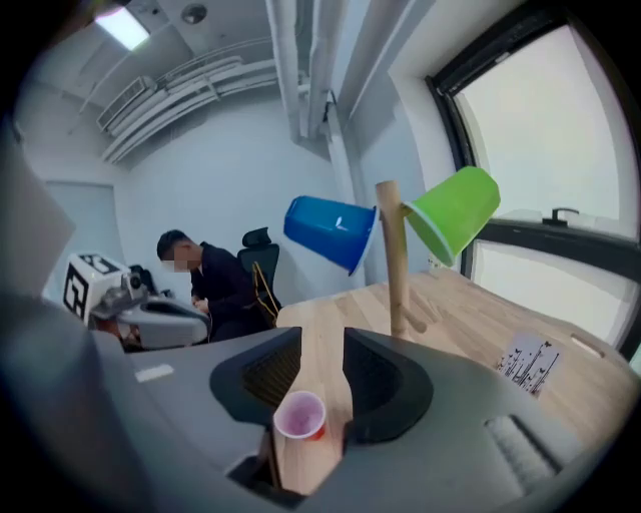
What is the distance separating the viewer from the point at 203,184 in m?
1.42

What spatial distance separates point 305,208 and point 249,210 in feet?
5.55

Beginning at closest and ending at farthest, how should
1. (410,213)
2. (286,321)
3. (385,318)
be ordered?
(410,213), (385,318), (286,321)

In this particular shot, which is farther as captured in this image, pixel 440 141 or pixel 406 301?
pixel 440 141

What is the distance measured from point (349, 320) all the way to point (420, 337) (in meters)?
0.21

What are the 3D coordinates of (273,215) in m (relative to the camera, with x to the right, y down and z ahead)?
(-0.549, -0.421, 1.608)

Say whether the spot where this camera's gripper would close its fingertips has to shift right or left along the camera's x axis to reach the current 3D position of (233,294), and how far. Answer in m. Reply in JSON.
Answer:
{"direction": "left", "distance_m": 0.523}

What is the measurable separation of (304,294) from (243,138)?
201.3cm

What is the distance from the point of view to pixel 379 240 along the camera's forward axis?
1.29 m

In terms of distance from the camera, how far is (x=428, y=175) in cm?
58.0

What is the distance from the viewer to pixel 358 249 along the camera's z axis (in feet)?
0.40

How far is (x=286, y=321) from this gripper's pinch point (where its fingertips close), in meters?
0.46

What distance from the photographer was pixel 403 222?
0.13 m

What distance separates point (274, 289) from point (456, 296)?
1.75 meters

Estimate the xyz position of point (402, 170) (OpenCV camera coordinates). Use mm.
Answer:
(439, -463, 727)

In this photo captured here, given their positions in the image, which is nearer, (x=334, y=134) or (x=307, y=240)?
(x=307, y=240)

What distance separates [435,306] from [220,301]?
1.02 metres

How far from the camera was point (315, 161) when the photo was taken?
155.1 cm

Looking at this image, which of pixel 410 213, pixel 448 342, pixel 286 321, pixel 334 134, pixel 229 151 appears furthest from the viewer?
pixel 229 151

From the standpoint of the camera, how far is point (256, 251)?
4.529 ft

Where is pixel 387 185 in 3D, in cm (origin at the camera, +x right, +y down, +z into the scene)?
(5.5, -5.8, 11.8)

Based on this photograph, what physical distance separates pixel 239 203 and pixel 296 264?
3.124ft

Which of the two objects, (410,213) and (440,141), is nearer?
(410,213)

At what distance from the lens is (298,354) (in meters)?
0.10

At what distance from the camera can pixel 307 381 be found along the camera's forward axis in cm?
26.9

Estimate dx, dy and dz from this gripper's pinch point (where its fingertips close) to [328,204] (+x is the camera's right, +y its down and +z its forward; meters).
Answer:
(0.011, -0.098, 0.029)

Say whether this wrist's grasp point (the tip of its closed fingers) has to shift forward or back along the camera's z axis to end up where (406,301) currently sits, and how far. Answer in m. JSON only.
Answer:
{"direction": "forward", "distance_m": 0.037}
